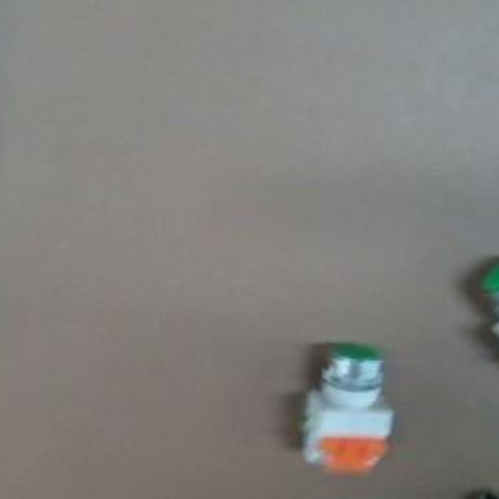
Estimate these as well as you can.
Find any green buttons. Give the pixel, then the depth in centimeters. <347, 408>, 38.6 centimeters
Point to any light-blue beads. no light-blue beads in view
